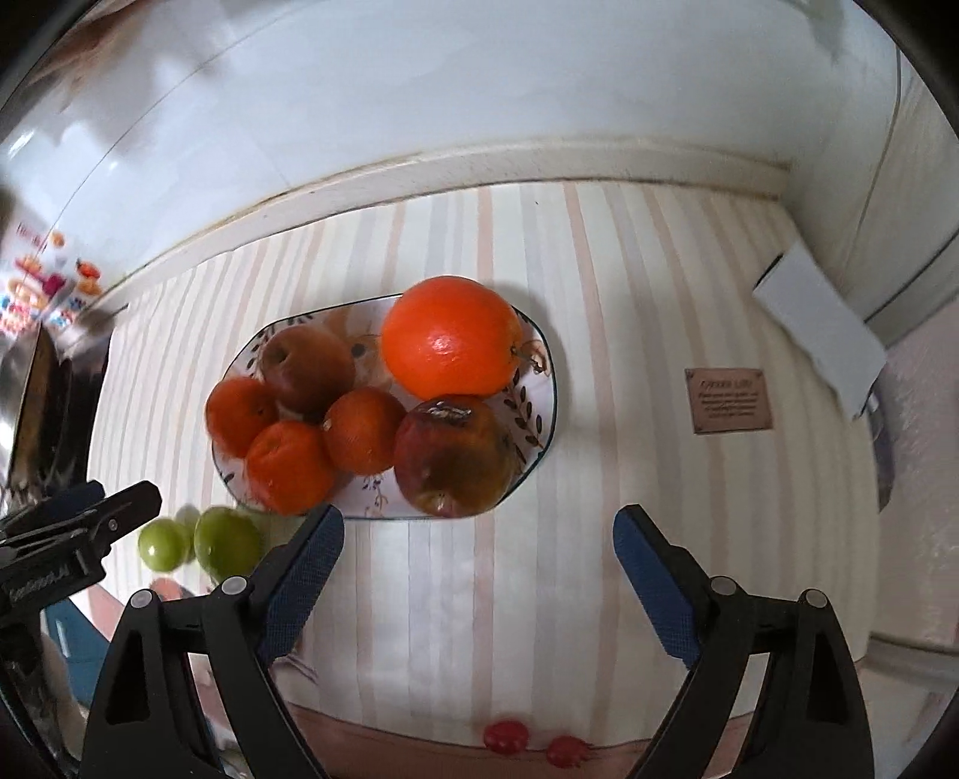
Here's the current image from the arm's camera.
**Question:** For a vector drawn from the brown apple near (307, 366) to the dark red apple near (459, 456) in image coordinates, does its horizontal component point left or right?
**Answer:** Right.

**Question:** Between the claim that the brown apple near (307, 366) is further left than the dark red apple near (459, 456) and the claim that the dark red apple near (459, 456) is further left than the brown apple near (307, 366), which is correct, the second claim or the first claim?
**Answer:** The first claim.

